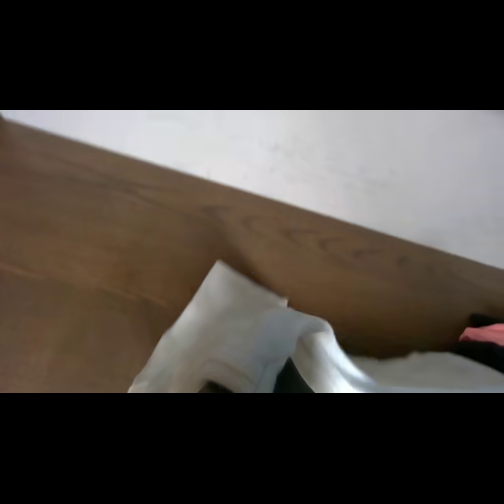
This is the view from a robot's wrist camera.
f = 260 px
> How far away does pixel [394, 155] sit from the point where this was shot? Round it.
0.55 m
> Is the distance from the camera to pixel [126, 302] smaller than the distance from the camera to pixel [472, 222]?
yes
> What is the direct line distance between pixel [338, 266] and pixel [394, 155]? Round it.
0.27 m
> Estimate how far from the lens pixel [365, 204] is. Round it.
0.67 m
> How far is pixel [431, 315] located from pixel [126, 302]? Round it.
0.68 m
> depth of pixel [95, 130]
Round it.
0.59 m
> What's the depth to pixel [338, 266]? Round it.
0.62 m
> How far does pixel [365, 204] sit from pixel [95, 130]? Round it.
0.68 m
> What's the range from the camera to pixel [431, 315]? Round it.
0.62 m
